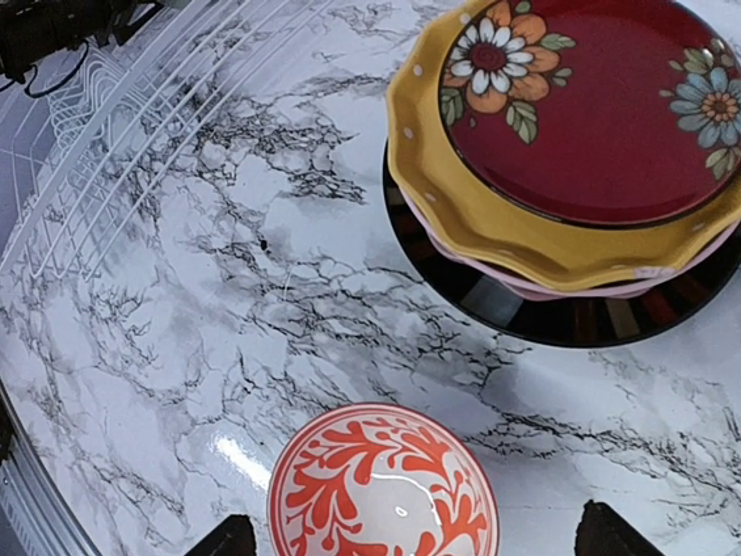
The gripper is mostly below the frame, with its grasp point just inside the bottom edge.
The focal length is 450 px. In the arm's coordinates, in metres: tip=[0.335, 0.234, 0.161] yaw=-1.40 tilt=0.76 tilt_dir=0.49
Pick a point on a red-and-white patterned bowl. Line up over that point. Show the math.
Red-and-white patterned bowl: pixel (382, 510)
Spot straight below the gripper: (479, 483)
Gap right in the picture ≈ -0.060 m
Gap up in the picture ≈ -0.022 m
Picture right, in the arm's axes = (cos(yaw), sin(yaw)) = (cos(-1.40), sin(-1.40)) = (0.170, -0.985)
Picture up, in the arm's axes = (-sin(yaw), cos(yaw)) = (0.985, 0.170)
Move = gap right · picture right + gap up · picture up = -0.060 · (0.170, -0.985) + (-0.022) · (0.985, 0.170) = (-0.032, 0.055) m
New position = tip + move = (0.335, 0.234) + (-0.032, 0.055) = (0.303, 0.289) m
Length of the move = √((-0.032)² + 0.055²) = 0.064 m
Already lined up (within 0.02 m)? 0.064 ≥ 0.02, so no
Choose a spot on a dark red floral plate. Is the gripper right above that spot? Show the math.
Dark red floral plate: pixel (603, 112)
Spot straight below the gripper: (479, 483)
Gap right in the picture ≈ 0.073 m
Gap up in the picture ≈ 0.167 m
Picture right, in the arm's axes = (cos(yaw), sin(yaw)) = (cos(-1.40), sin(-1.40)) = (0.170, -0.985)
Picture up, in the arm's axes = (-sin(yaw), cos(yaw)) = (0.985, 0.170)
Move = gap right · picture right + gap up · picture up = 0.073 · (0.170, -0.985) + 0.167 · (0.985, 0.170) = (0.177, -0.044) m
New position = tip + move = (0.335, 0.234) + (0.177, -0.044) = (0.512, 0.190) m
Length of the move = √(0.177² + (-0.044)²) = 0.182 m
Lined up (within 0.02 m)? 0.182 ≥ 0.02, so no
